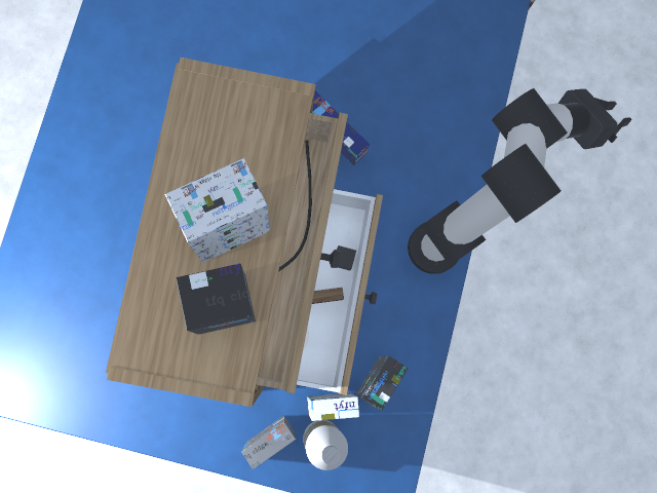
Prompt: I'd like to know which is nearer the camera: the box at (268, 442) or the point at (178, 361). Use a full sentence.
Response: Depth-wise, of the box at (268, 442) and the point at (178, 361), the nearer is the point at (178, 361).

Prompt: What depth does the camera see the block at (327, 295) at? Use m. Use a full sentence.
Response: The block at (327, 295) lies at roughly 1.58 m from the camera.

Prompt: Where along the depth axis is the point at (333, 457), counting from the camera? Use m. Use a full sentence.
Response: By my estimate, the point at (333, 457) is 1.29 m from the camera.

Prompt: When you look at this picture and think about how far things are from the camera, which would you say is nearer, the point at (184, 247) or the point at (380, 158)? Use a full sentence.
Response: Of the point at (184, 247) and the point at (380, 158), the lower depth value goes to the point at (184, 247).

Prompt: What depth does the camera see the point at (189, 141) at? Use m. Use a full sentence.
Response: Along the camera's viewing axis, the point at (189, 141) is 1.05 m out.

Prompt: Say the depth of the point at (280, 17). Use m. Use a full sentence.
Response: Measured from the camera, the point at (280, 17) is 1.71 m away.

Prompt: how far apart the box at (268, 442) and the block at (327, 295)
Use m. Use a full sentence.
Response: The straight-line distance between the box at (268, 442) and the block at (327, 295) is 0.33 m.

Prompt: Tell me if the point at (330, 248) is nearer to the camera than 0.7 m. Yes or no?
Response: no

